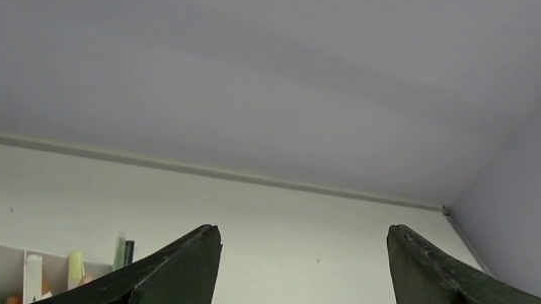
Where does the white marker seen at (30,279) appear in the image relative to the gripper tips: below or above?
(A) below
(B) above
(A)

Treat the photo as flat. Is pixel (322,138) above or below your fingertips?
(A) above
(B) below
(A)

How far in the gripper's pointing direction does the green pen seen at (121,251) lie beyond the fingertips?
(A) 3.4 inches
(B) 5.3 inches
(B)

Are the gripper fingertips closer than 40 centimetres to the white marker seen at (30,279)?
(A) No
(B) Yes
(B)

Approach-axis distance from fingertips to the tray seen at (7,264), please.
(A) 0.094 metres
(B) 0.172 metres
(A)

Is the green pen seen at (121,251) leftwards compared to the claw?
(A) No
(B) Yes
(B)

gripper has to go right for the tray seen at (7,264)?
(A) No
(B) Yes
(A)

